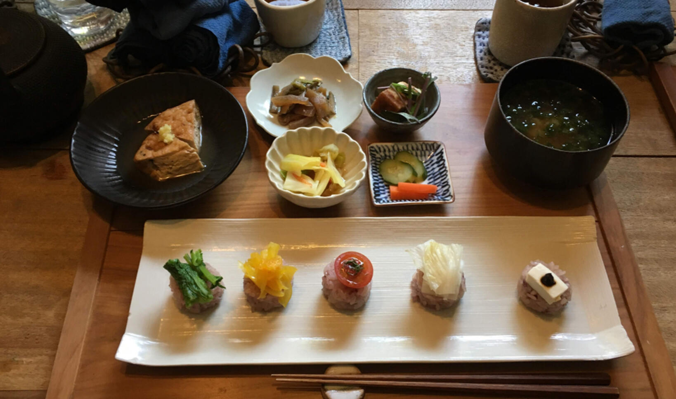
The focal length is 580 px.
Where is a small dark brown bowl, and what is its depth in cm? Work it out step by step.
Position in the image: (543, 155)
Edges: (502, 167), (611, 80)
Size in the image = √((611 - 502)² + (167 - 80)²) = 139 px
Physical size ≈ 10.5 cm
Depth = focal length × physical size / size in the image = 580 × 10.5 / 139 = 43.8 cm
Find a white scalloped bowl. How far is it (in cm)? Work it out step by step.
Position in the image: (308, 72)
Edges: (247, 93), (362, 88)
Size in the image = √((362 - 247)² + (93 - 88)²) = 115 px
Physical size ≈ 10.1 cm
Depth = focal length × physical size / size in the image = 580 × 10.1 / 115 = 50.9 cm
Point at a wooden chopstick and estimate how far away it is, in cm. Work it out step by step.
Position in the image: (483, 378)
Edges: (272, 375), (610, 378)
Size in the image = √((610 - 272)² + (378 - 375)²) = 338 px
Physical size ≈ 21.6 cm
Depth = focal length × physical size / size in the image = 580 × 21.6 / 338 = 37.1 cm
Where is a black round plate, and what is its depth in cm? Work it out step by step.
Position in the image: (127, 134)
Edges: (70, 158), (246, 119)
Size in the image = √((246 - 70)² + (158 - 119)²) = 180 px
Physical size ≈ 14.4 cm
Depth = focal length × physical size / size in the image = 580 × 14.4 / 180 = 46.4 cm
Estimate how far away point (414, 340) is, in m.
0.387
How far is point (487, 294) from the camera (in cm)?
40.8
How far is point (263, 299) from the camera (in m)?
0.389
